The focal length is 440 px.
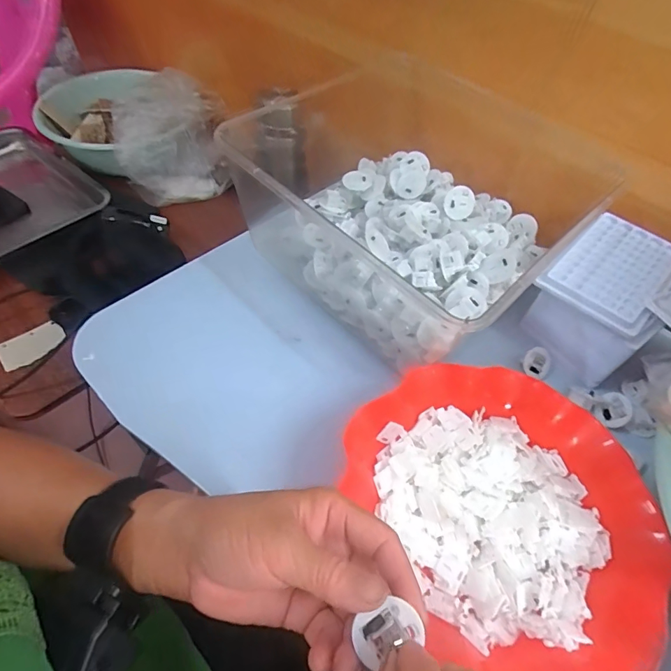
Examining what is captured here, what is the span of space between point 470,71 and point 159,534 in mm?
619

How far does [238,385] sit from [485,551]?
0.822ft

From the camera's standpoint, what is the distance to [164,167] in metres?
0.803

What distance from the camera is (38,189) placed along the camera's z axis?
0.783 metres

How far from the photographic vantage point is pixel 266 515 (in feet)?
0.754

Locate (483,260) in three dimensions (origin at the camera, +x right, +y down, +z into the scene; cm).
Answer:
(13.1, -6.6, 38.6)

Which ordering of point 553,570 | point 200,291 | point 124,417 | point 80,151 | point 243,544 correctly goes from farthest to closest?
1. point 80,151
2. point 200,291
3. point 124,417
4. point 553,570
5. point 243,544

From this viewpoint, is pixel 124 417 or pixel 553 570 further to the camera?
pixel 124 417

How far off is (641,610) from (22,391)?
0.691 metres

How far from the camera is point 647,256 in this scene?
0.425 meters

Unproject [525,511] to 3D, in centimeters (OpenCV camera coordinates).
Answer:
(14.6, 13.5, 33.4)

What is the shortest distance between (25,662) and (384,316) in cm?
31.1

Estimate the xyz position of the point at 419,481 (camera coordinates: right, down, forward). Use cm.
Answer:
(6.7, 11.6, 34.6)

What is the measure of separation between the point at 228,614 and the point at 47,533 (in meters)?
0.121

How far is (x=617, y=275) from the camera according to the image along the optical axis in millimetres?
412

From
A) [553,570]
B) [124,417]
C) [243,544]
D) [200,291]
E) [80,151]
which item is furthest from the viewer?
[80,151]

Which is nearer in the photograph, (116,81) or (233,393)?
(233,393)

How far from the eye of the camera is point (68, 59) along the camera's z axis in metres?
1.237

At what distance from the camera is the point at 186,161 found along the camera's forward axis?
2.620 feet

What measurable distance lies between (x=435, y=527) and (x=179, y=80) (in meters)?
0.793

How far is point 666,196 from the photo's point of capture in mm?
456

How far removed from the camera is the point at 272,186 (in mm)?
364

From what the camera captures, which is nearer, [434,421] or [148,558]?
[148,558]
